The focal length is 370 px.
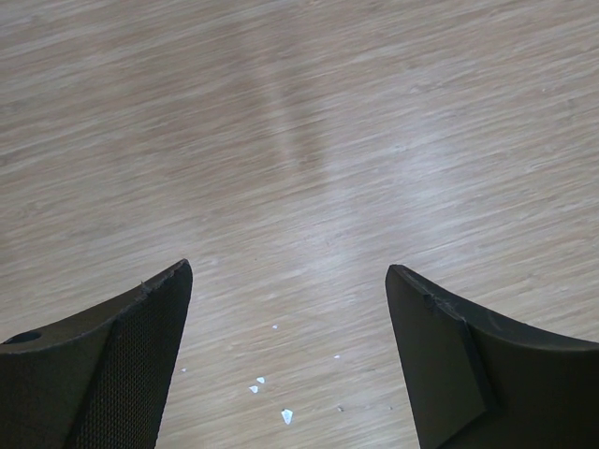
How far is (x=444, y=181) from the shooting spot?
0.883 feet

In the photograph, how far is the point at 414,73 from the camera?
0.244m

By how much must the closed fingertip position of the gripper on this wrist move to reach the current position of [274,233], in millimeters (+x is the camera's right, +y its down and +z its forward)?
(-15, -13, 118)

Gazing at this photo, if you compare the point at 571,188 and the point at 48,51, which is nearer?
the point at 48,51

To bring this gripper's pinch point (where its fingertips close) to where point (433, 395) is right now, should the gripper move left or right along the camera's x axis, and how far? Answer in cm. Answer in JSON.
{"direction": "right", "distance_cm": 4.1}

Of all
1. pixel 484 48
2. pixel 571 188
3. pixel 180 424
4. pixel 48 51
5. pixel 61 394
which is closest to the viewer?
pixel 61 394

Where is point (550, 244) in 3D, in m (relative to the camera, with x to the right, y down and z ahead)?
(0.202, 0.015, 0.294)

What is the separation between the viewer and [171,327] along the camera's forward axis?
0.407ft

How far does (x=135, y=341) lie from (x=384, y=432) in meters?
0.310

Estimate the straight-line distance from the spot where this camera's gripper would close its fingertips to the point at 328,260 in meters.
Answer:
0.131

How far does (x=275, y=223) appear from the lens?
0.265 m

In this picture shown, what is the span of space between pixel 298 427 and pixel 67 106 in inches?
12.05

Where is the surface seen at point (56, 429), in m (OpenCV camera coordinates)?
(-0.044, 0.037, 0.066)

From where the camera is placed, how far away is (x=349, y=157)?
0.257 meters

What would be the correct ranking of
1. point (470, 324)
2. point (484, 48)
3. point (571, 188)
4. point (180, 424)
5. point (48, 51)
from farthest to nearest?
point (180, 424) > point (571, 188) > point (484, 48) > point (48, 51) > point (470, 324)

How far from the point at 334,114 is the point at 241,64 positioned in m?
0.068

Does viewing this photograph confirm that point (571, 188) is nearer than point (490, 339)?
No

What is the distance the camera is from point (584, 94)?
0.261m

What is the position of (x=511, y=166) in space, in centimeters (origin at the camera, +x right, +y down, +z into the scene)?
(15.7, -4.4, 27.1)

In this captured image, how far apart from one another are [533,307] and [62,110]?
0.385 meters

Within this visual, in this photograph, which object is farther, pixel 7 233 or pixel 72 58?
pixel 7 233

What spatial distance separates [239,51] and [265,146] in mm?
61

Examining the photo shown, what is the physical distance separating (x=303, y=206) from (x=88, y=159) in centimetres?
14.7

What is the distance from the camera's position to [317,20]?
0.752 feet

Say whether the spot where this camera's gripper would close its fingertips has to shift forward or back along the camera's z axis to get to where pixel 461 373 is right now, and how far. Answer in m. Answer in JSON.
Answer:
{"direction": "back", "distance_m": 0.063}

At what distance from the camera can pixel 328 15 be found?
0.229 metres

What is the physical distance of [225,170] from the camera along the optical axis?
251mm
